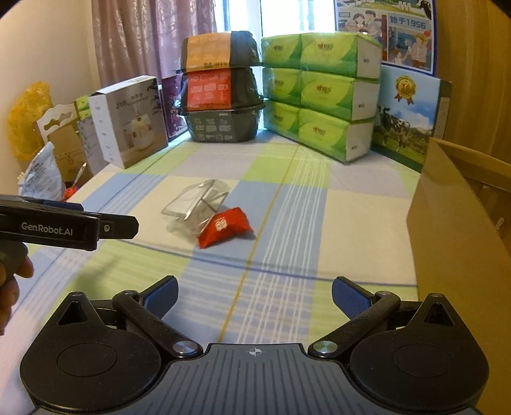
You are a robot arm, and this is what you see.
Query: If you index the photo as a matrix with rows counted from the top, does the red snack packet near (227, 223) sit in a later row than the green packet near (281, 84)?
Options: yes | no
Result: yes
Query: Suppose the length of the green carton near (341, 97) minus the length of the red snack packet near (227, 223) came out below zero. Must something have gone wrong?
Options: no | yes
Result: yes
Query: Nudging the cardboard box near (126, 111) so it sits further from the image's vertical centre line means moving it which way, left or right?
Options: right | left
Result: left
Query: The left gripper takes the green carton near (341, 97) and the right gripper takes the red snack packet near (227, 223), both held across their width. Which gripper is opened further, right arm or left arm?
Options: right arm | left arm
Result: left arm
